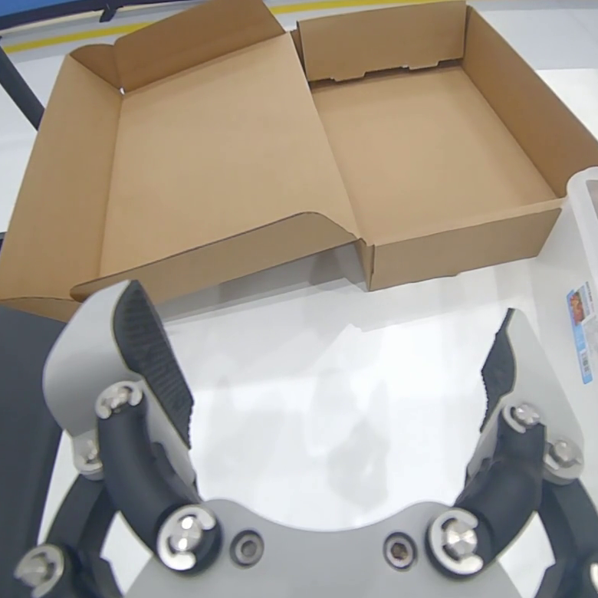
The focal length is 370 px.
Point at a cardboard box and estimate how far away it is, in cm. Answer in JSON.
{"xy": [187, 162], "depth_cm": 31.8}
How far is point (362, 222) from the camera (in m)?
0.33
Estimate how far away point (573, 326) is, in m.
0.23
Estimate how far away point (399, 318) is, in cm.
28.3
